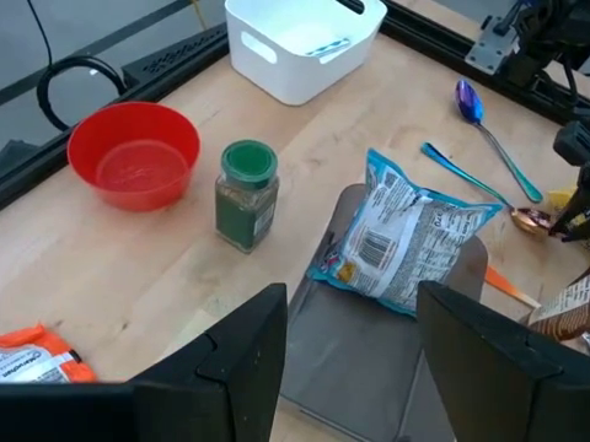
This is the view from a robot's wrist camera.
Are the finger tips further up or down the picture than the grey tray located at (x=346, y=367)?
In the picture, the finger tips appear further up.
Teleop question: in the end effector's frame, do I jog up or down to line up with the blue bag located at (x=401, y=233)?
In the gripper frame, the vertical direction toward the blue bag located at (x=401, y=233) is down.
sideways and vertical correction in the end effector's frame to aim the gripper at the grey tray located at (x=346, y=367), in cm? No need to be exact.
The gripper should go 2 centimetres to the right and 18 centimetres down.
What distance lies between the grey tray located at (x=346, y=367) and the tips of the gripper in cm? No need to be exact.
Approximately 26 centimetres.
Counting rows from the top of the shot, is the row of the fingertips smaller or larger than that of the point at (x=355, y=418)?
The row number is smaller for the fingertips.
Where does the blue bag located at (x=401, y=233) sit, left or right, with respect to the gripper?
That's right.
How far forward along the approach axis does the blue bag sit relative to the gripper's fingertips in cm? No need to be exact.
20 centimetres ahead.
